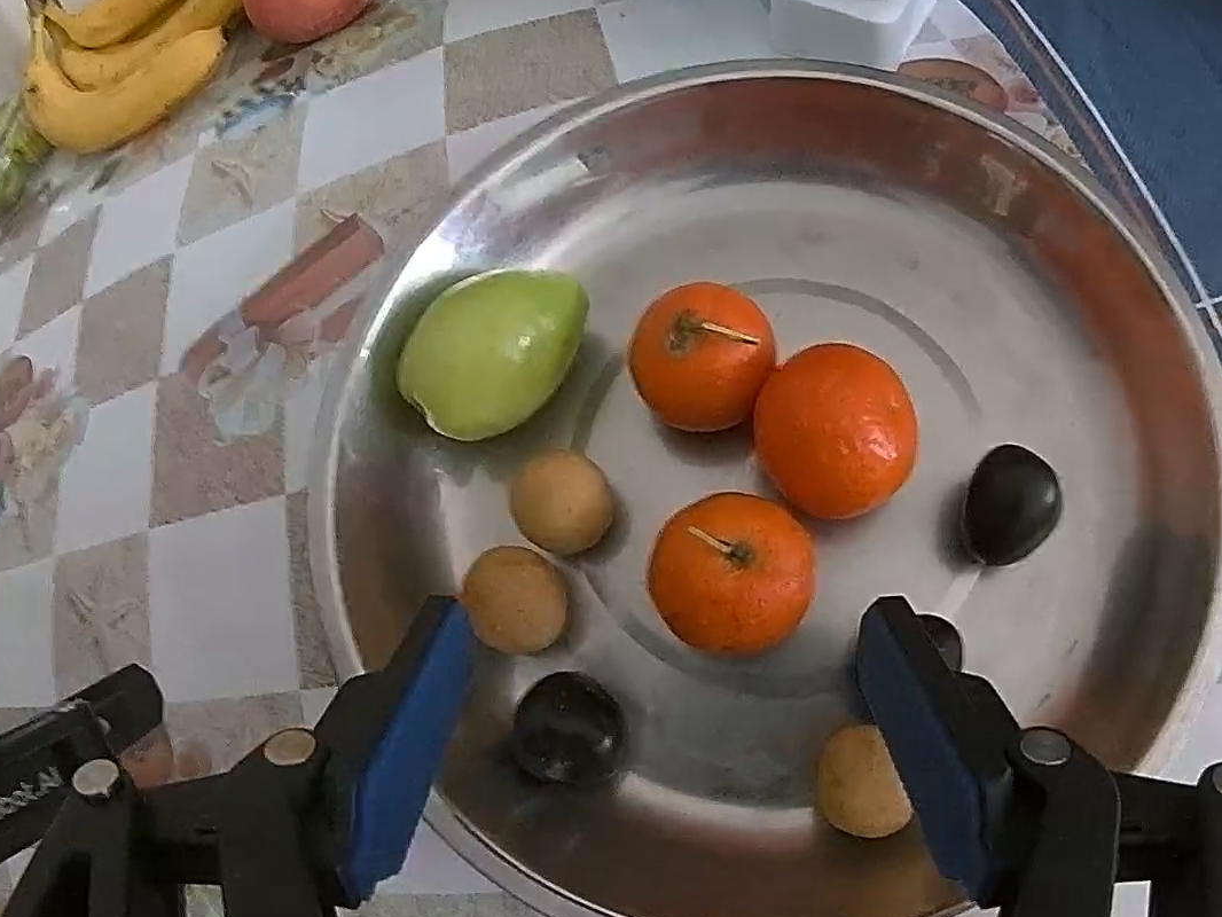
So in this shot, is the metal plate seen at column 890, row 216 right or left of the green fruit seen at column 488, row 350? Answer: right
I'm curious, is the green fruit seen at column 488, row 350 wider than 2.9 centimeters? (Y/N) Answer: Y
